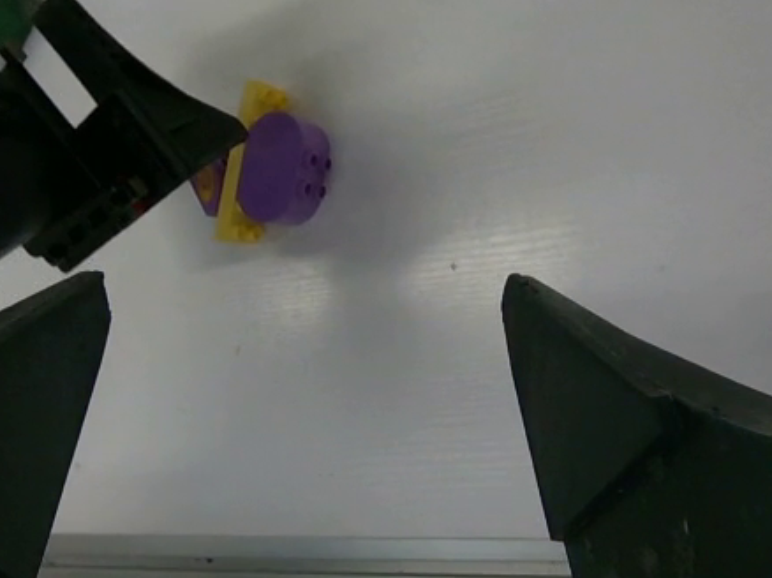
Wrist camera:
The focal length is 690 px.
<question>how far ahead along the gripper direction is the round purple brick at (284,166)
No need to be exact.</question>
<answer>18 cm</answer>
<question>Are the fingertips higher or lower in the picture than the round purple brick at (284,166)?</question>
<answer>lower</answer>
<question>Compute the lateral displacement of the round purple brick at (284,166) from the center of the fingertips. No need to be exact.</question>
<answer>left by 2 cm</answer>
